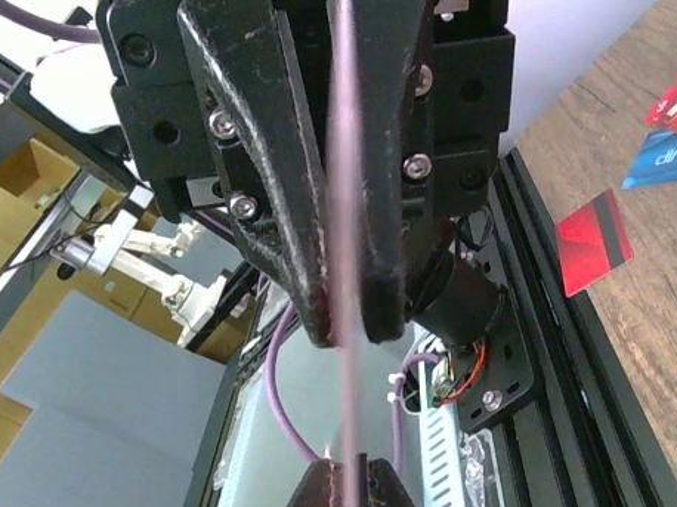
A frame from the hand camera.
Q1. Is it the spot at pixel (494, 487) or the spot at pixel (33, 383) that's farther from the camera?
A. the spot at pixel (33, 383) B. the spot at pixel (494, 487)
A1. A

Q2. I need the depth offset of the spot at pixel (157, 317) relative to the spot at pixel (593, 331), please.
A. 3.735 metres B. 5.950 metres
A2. A

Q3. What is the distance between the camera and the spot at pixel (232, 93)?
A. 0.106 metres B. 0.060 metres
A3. A

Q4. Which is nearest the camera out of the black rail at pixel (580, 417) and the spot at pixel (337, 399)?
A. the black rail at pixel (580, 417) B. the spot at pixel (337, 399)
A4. A

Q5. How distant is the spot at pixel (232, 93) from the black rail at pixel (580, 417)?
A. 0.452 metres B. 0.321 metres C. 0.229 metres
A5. B

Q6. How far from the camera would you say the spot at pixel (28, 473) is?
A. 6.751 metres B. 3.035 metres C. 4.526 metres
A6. B

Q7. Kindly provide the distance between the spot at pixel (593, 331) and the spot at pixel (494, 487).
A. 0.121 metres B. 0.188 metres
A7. A

